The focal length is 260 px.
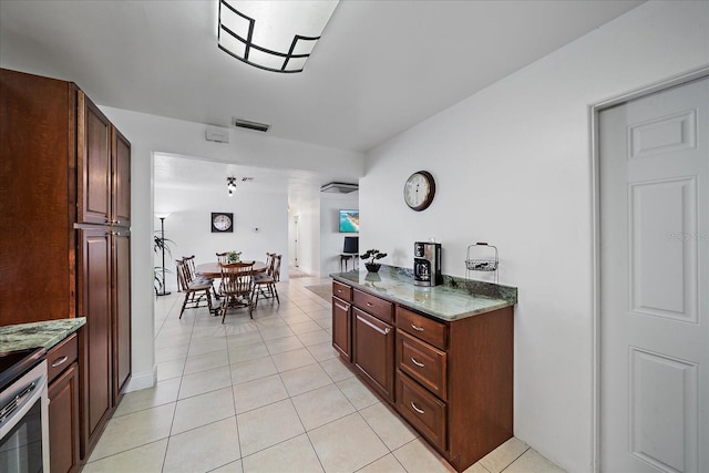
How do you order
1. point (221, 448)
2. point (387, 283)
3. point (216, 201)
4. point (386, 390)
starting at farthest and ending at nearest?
point (216, 201), point (387, 283), point (386, 390), point (221, 448)

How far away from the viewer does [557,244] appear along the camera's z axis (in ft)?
5.06

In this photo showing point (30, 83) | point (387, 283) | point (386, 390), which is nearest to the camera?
point (30, 83)

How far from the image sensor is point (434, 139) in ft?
7.88

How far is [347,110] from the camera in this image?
2.31 metres

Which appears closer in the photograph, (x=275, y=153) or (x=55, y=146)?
(x=55, y=146)

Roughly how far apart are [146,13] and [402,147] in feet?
7.12

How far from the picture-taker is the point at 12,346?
111cm

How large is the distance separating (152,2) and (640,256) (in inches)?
105

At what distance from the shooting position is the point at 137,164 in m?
2.30

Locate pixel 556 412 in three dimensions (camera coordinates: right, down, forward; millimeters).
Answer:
(1200, 1046, 1544)

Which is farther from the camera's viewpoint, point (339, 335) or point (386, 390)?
point (339, 335)

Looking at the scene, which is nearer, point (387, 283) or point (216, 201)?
point (387, 283)

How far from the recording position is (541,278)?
5.31 feet

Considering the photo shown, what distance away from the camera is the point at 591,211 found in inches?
55.6

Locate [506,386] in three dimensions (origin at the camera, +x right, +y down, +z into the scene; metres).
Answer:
(1.01, 0.99, 1.72)

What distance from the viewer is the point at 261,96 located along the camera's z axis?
2.07m

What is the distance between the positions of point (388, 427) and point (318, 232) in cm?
625

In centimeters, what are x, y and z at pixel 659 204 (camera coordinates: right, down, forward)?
(147, -16, 126)

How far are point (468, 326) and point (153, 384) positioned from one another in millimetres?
2726

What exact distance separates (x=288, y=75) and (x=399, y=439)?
2.57 meters

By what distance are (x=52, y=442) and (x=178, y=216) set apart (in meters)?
6.26

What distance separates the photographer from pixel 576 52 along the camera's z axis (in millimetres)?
1468
